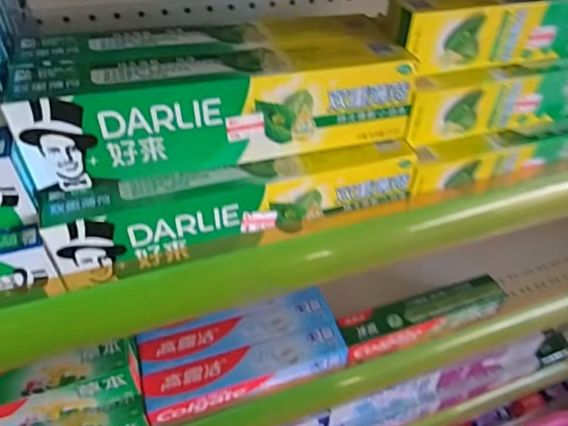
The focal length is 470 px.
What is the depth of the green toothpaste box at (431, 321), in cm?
54.1
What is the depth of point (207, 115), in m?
0.268
